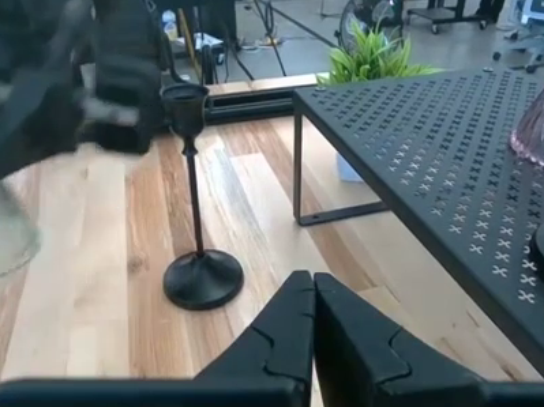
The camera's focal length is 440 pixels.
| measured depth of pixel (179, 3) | 96 cm |
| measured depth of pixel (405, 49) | 46 cm |
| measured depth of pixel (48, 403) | 3 cm |
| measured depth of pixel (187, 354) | 32 cm |
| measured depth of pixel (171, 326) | 34 cm |
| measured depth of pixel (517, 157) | 28 cm |
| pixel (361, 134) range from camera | 31 cm |
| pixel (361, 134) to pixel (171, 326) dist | 20 cm |
